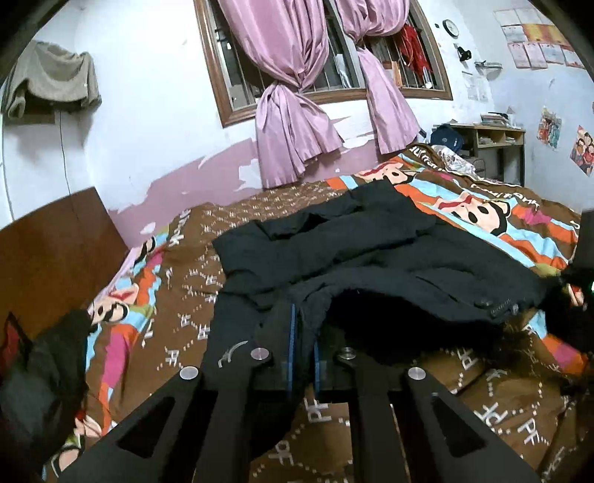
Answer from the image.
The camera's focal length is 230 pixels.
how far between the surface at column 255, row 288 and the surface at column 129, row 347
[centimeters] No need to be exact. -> 36cm
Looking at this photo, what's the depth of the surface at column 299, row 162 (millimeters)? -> 1117mm
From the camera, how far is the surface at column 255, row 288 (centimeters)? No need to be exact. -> 38cm
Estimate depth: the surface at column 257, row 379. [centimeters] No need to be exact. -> 7cm
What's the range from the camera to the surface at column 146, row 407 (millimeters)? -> 46mm
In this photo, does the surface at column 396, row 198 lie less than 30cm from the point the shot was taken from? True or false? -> False
